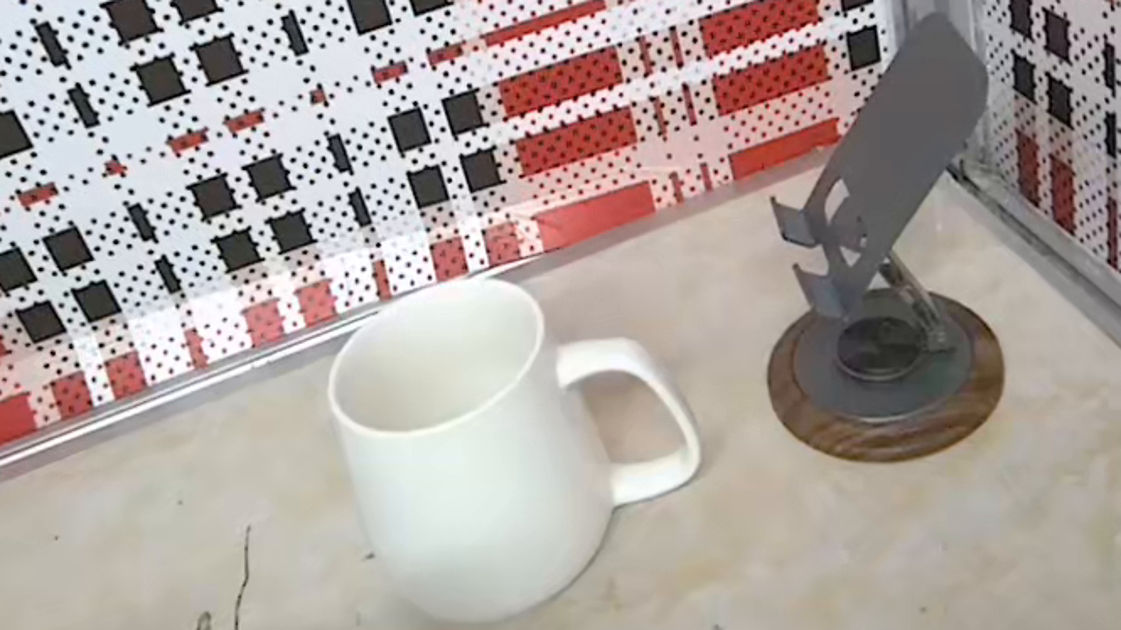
(1) If the wooden disc stays put and the mug is nudged so they touch, which way is the mug nudged, left or right, as the camera sees it?
Solution: right
(2) If this picture were rotated 180 degrees, would the wooden disc end up to the left or right of the mug?
Solution: left
